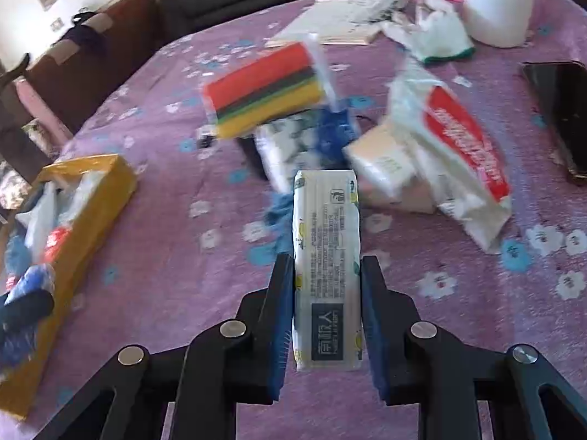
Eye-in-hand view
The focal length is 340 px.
**To nest the phone at [584, 122] onto the striped sponge pack at [268, 97], which horizontal direction must the phone at [584, 122] move as the camera sees it: right or left?
[1] right
[2] left**
[2]

**After mirroring the image left-to-right, which would appear higher, the phone at [584, 122] or the white tissue pack at [327, 270]?
[1] the white tissue pack
[2] the phone**
[2]

**When pixel columns are numbered from the left, which object has the smaller column index, the white tissue pack at [327, 270] or the phone at [584, 122]?
[1] the phone
[2] the white tissue pack**
[2]

**A time-of-flight sensor at the camera times light round trips. Which gives the shorter round trip: the white tissue pack at [327, 270] or the striped sponge pack at [268, 97]?
[1] the striped sponge pack
[2] the white tissue pack**
[2]

**In a NumPy image array indexed as img[row, col] with row 0 at the top, is the row index of the white tissue pack at [327, 270] smaller than that of the phone at [584, 122]?
[1] yes
[2] no**
[2]

